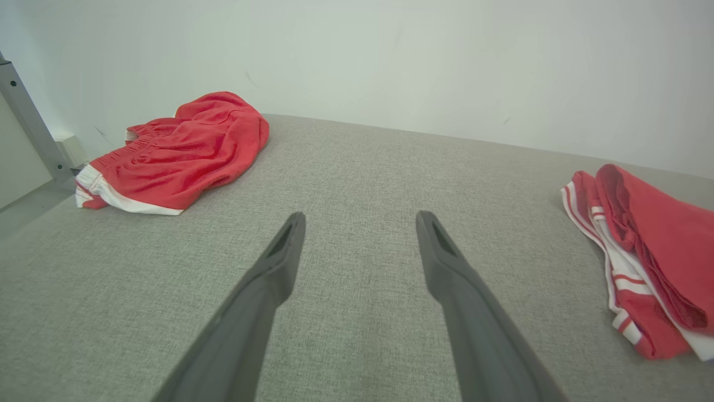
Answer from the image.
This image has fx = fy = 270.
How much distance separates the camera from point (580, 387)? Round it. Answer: 16 centimeters.
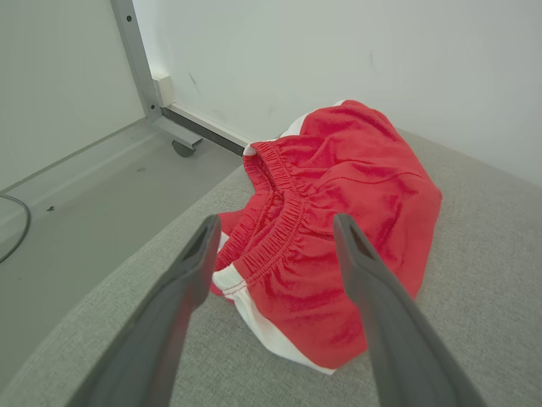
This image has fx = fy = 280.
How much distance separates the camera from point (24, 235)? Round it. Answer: 59 centimeters.
